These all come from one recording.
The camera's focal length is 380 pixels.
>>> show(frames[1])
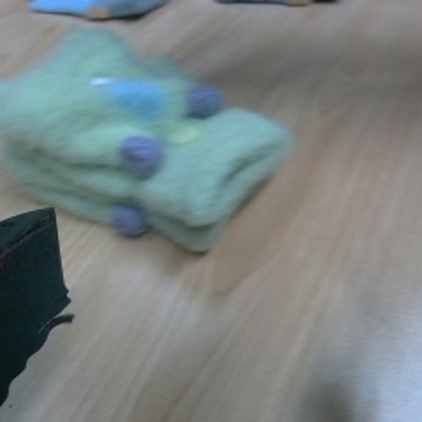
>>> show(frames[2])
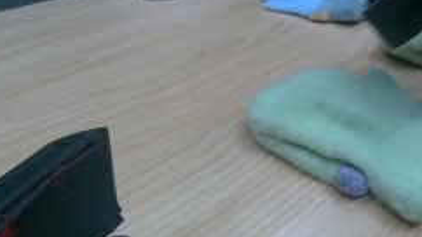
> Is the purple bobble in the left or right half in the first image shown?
Left
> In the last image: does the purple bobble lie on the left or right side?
Right
